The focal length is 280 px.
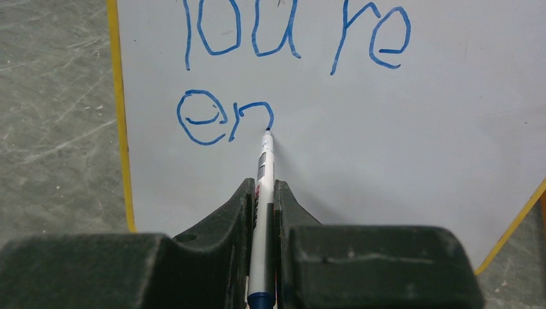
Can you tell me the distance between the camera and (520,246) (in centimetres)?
35.4

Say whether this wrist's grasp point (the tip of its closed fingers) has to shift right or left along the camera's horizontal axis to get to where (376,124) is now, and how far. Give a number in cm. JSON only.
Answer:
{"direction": "right", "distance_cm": 7.7}

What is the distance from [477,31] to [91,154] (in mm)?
365

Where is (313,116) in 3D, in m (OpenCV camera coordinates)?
(0.025, -0.027, 0.201)

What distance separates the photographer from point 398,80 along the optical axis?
188 millimetres

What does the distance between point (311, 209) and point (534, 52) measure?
0.187 meters

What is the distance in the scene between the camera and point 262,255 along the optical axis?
0.103m

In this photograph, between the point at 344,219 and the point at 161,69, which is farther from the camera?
the point at 344,219

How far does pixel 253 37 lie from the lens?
0.179m

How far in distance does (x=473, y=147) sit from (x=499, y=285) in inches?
9.01

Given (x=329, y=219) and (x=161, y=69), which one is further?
(x=329, y=219)

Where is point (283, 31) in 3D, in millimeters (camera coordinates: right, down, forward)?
(4, -78, 177)

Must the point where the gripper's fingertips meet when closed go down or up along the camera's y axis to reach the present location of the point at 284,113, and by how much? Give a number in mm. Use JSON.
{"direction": "up", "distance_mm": 47}

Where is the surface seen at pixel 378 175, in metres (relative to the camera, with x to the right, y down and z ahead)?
(0.080, 0.018, 0.222)

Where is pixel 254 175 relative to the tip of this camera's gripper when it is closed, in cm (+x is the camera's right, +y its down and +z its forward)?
(-1.3, -0.1, 7.5)

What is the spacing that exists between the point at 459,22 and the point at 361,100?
0.241ft

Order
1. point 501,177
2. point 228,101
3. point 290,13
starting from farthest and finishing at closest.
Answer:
point 501,177, point 228,101, point 290,13

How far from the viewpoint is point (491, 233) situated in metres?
0.249

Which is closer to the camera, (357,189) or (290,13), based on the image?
(290,13)

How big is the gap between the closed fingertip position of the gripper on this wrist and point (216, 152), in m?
0.081

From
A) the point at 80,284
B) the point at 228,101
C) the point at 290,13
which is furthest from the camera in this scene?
the point at 228,101

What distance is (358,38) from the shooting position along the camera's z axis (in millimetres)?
177

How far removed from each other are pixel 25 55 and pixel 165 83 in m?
0.289

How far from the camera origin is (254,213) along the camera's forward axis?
0.411ft

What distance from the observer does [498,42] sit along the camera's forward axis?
17.5cm

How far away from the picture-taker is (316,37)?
0.178 metres

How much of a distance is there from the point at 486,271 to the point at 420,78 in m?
0.284
